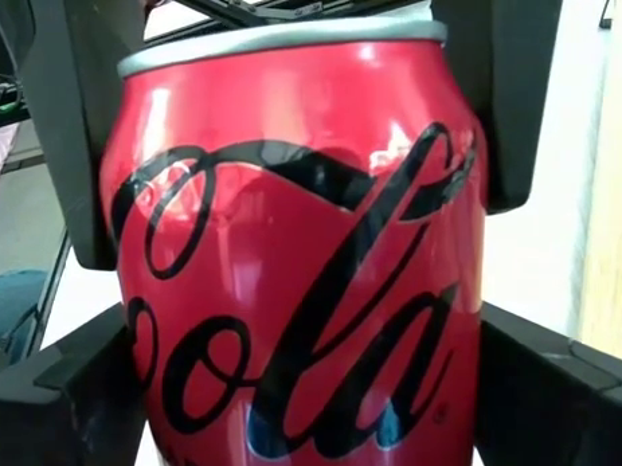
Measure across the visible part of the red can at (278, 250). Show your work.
Actual span ≈ 6.2 cm
Opposite edges: (117, 250), (480, 250)
Span in the image = 480 − 117 = 363 px
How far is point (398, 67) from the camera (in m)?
0.07
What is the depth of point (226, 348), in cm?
6.8
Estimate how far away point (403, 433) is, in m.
0.07
